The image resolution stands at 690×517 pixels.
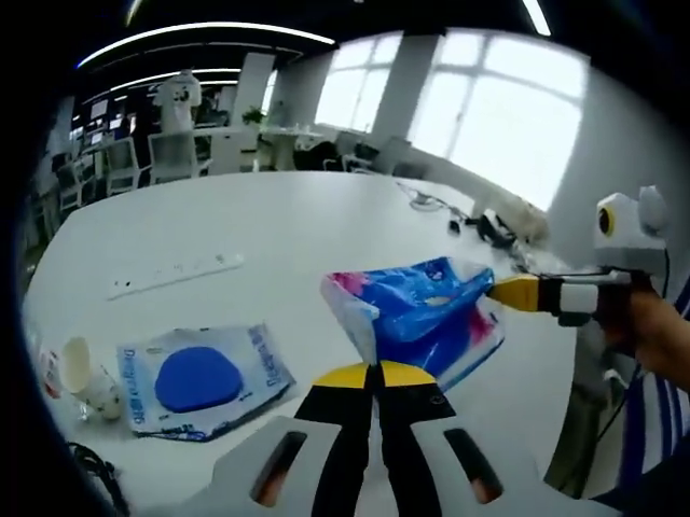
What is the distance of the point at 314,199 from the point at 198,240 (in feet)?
1.26

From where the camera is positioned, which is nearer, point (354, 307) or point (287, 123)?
point (354, 307)

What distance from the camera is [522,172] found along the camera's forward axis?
5.091 feet

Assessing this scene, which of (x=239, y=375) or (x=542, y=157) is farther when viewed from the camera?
(x=542, y=157)

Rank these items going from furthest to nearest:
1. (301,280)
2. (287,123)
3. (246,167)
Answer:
(287,123)
(246,167)
(301,280)

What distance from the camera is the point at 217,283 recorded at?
11.99 inches

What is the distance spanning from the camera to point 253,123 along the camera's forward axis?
250.5 cm

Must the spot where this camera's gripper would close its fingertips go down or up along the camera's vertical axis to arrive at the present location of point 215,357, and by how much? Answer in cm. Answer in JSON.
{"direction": "down", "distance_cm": 5.3}

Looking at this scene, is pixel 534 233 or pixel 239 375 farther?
pixel 534 233

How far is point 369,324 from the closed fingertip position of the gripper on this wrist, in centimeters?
1.7

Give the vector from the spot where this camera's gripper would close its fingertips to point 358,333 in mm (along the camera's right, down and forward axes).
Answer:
(-3, -10, 9)

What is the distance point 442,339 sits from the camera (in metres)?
0.14

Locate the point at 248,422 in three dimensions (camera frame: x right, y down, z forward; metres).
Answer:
(-0.122, 0.160, 0.168)

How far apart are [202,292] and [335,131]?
3498mm

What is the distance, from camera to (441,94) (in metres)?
1.88

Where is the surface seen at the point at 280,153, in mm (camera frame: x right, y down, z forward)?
(-1290, -1653, 2900)

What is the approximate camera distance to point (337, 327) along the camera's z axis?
0.31 meters

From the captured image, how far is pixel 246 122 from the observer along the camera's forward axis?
248.0 centimetres

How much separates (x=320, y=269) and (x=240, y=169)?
302.8 centimetres

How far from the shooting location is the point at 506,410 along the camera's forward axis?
0.24m

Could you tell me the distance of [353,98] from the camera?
2.82 metres

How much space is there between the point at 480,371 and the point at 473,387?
3.7cm

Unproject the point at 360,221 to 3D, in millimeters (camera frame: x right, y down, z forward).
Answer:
(-22, -123, 626)

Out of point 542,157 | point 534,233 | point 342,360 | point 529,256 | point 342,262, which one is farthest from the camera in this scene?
point 542,157

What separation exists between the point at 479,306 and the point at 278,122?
5903mm

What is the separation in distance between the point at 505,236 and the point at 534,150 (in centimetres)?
140.0

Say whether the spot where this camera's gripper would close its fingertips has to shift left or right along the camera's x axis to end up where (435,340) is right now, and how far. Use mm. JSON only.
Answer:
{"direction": "right", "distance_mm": 46}
